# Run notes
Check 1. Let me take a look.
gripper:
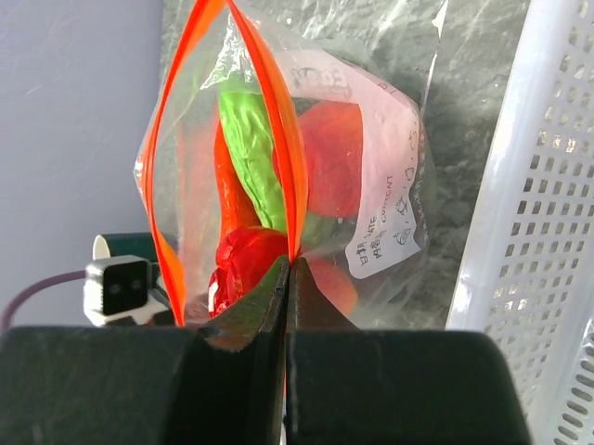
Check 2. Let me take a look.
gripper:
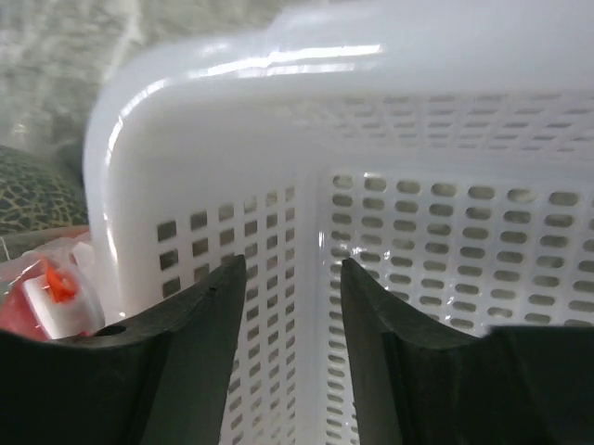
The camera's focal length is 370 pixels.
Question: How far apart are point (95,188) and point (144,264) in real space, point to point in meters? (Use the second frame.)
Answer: Approximately 0.027 metres.

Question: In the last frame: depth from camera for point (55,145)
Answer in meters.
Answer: Roughly 0.254 metres from the viewpoint.

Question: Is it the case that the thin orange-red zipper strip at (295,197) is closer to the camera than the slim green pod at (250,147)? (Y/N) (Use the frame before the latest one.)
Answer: Y

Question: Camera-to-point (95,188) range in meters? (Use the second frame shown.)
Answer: 0.101 metres.

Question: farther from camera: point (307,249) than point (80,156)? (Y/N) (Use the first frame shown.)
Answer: N

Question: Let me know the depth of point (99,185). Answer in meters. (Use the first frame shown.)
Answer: Maybe 0.636 metres.

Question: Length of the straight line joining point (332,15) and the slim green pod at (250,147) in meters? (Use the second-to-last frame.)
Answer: My estimate is 0.235 metres.

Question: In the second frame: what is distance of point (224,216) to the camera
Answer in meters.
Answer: I'd estimate 0.138 metres.

